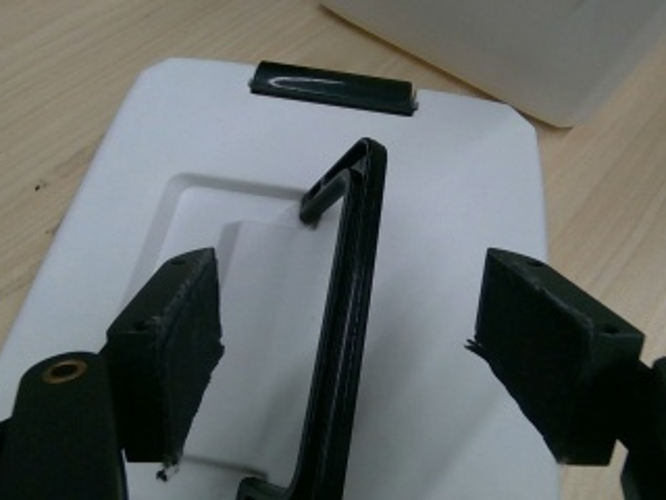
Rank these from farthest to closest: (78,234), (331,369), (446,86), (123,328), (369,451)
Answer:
(446,86) → (78,234) → (369,451) → (331,369) → (123,328)

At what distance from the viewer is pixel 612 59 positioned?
177 mm

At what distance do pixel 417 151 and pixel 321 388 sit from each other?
0.112 meters

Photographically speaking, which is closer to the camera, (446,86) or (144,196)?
(144,196)

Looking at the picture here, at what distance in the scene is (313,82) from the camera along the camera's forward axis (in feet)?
0.613

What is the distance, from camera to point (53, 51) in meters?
0.233

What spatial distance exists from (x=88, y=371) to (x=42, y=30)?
25.7 cm

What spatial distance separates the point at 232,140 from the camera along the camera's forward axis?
178mm

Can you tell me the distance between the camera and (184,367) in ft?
0.248

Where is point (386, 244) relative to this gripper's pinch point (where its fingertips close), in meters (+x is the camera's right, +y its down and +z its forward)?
(0.015, -0.009, 0.049)

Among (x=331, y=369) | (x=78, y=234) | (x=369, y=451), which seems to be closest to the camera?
(x=331, y=369)

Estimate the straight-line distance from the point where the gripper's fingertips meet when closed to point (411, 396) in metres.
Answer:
0.052

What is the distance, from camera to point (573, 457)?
0.075m

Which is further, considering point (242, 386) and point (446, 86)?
point (446, 86)

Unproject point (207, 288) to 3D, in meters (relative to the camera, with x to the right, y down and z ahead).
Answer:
(-0.025, 0.008, 0.089)

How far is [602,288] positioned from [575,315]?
13.5 cm

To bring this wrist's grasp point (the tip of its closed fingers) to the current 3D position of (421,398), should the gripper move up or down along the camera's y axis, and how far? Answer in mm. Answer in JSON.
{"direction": "down", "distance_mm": 39}

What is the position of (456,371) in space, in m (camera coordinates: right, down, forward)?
(0.039, 0.039, 0.146)

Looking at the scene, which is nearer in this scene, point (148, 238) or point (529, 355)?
point (529, 355)

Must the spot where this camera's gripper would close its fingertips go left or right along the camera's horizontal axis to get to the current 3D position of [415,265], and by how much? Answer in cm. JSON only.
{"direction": "right", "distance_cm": 2.5}

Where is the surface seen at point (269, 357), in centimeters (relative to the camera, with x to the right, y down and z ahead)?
(-2.1, 3.5, 14.6)

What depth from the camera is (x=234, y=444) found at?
0.442 ft

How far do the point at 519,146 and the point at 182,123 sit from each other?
13.5 cm

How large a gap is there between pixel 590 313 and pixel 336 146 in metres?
0.122

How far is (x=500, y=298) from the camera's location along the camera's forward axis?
9.4 cm

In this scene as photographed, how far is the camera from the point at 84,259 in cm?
15.4

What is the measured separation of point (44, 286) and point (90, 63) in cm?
14.0
